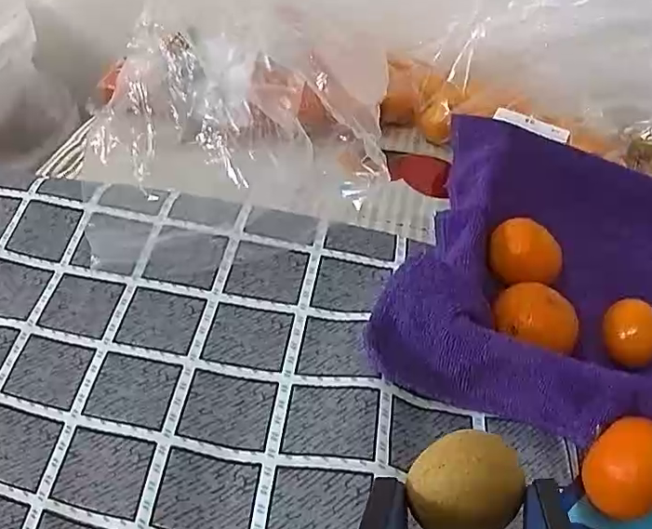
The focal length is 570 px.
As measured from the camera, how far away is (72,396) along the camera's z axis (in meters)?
0.222

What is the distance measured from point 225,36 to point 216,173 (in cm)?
10.2

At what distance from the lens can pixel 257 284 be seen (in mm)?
278

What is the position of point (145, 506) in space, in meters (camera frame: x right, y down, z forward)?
(-0.070, 0.083, 0.189)

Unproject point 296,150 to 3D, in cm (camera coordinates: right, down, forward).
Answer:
(-1.9, -6.5, 32.5)

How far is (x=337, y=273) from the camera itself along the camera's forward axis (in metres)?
0.286

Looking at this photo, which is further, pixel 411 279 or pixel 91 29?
pixel 91 29

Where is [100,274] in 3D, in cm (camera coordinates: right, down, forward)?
(-11.4, 0.2, 27.3)

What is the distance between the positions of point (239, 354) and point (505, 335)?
0.383 ft

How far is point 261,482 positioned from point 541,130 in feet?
1.032

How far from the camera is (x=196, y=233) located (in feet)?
0.960

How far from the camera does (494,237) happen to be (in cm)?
28.4

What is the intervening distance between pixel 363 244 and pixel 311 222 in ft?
0.101

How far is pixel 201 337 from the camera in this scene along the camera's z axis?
253 mm

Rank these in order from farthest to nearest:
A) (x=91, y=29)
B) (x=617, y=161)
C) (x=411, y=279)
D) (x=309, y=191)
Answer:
1. (x=91, y=29)
2. (x=617, y=161)
3. (x=309, y=191)
4. (x=411, y=279)

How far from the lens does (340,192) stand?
313 mm

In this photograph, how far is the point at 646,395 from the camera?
7.95 inches

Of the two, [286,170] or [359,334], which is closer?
[359,334]

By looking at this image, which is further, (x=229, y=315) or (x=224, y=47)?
(x=224, y=47)

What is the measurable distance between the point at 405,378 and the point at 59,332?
0.161 metres

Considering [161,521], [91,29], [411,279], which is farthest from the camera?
[91,29]

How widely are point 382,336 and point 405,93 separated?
0.822 ft

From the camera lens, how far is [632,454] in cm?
18.0
